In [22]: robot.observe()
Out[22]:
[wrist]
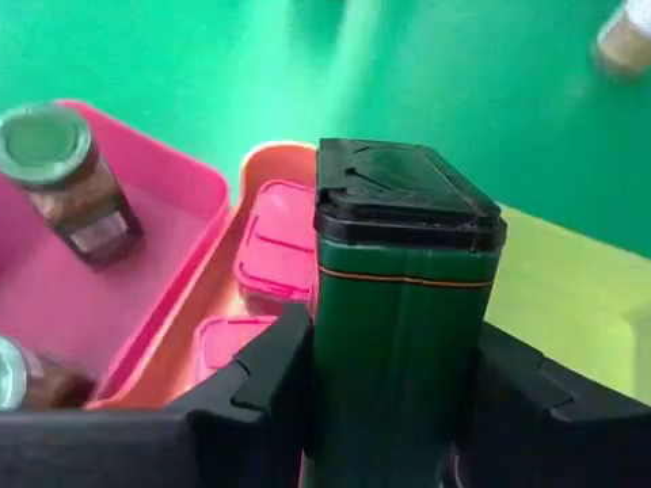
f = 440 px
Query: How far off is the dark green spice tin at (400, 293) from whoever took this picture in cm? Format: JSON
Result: {"estimate_cm": 7.0}
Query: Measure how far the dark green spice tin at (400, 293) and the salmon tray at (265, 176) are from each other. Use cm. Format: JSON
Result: {"estimate_cm": 21.3}
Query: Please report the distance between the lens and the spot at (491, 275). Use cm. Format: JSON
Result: {"estimate_cm": 7.0}
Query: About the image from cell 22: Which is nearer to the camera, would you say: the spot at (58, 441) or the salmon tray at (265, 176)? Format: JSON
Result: {"estimate": "spot at (58, 441)"}
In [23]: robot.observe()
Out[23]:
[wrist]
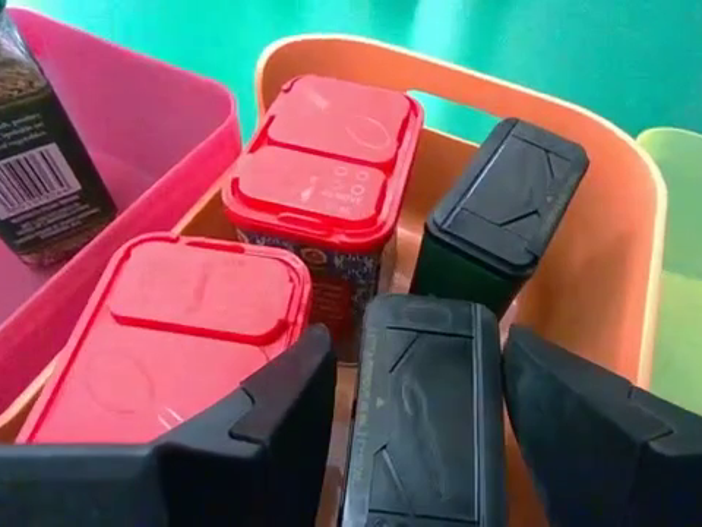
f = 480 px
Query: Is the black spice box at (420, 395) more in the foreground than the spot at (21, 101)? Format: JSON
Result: {"estimate": true}
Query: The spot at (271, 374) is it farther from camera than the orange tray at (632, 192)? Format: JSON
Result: {"estimate": false}
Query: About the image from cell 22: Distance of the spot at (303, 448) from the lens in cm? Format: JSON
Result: {"estimate_cm": 8.7}
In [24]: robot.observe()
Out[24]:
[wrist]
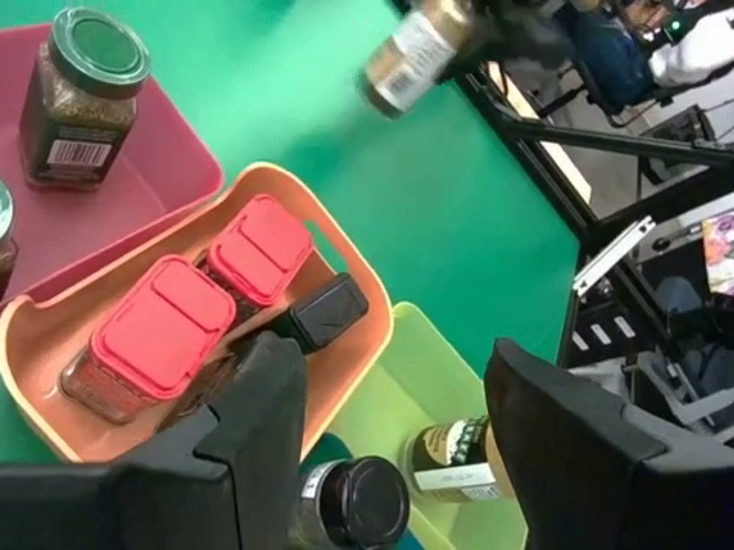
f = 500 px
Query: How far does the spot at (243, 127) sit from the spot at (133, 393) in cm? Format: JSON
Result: {"estimate_cm": 27.2}
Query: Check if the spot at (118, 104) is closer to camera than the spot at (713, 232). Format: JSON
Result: {"estimate": true}
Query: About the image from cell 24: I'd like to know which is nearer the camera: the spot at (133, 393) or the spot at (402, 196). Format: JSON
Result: {"estimate": "spot at (133, 393)"}
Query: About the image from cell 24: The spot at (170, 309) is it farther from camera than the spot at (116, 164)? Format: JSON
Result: {"estimate": false}
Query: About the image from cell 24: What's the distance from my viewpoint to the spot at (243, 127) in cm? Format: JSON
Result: {"estimate_cm": 42.5}
